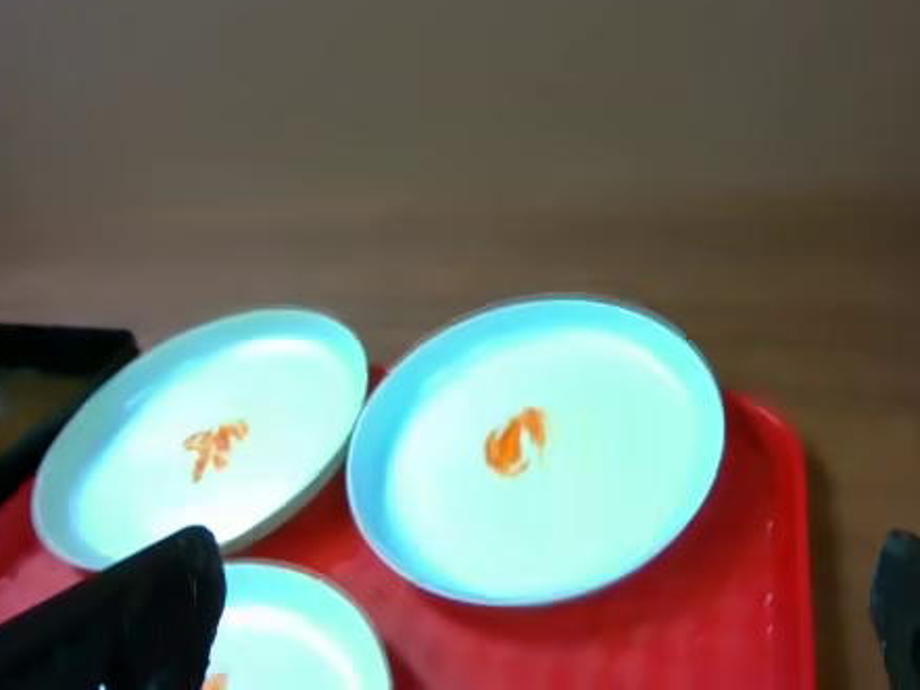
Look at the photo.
Input: If a curtain were drawn across the photo starting from the left edge, would the red tray @ (704, 624) be hidden before the centre is?
Output: no
Input: If the red tray @ (704, 624) were slid straight up to the top edge of the photo, would it still be in the right half?
Output: yes
